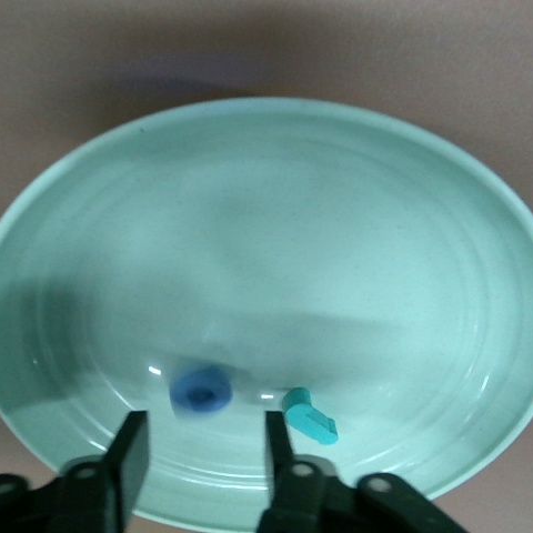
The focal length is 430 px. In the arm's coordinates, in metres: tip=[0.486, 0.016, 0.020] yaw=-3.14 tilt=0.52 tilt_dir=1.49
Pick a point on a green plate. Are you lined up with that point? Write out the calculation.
Green plate: at (263, 301)
Spot straight below the gripper: (208, 397)
Gap right in the image ≈ 0.022 m
Gap up in the image ≈ 0.045 m
Image right, in the arm's axes = (cos(yaw), sin(yaw)) = (cos(-3.14), sin(-3.14)) = (-1.000, -0.002)
Image up, in the arm's axes = (-sin(yaw), cos(yaw)) = (0.002, -1.000)
Move = gap right · image right + gap up · image up = 0.022 · (-1.000, -0.002) + 0.045 · (0.002, -1.000) = (-0.022, -0.045) m
Target = tip + move = (0.486, 0.016) + (-0.022, -0.045) = (0.464, -0.029) m
Length of the move = √((-0.022)² + (-0.045)²) = 0.050 m
Lined up (within 0.02 m)? 0.050 ≥ 0.02, so no
